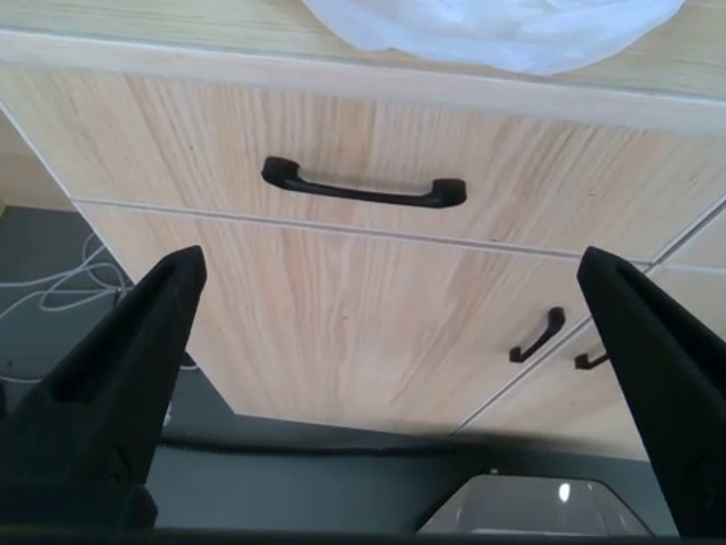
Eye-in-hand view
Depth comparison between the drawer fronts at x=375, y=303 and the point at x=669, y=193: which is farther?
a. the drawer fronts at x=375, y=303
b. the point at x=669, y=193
a
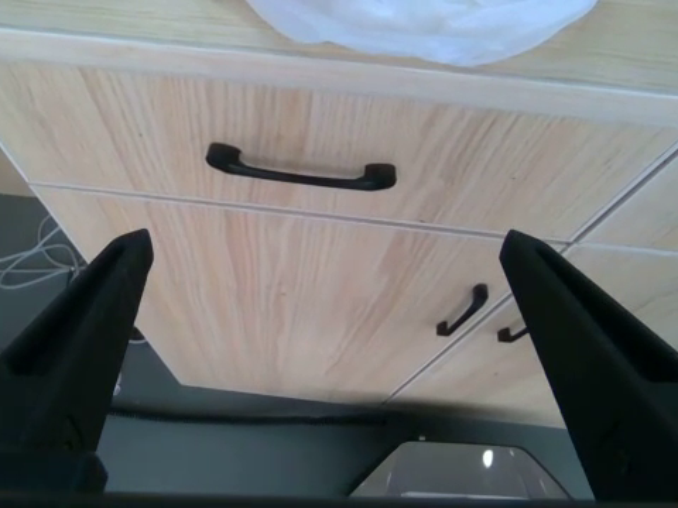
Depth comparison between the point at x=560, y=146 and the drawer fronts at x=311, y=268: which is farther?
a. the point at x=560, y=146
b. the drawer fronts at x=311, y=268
b
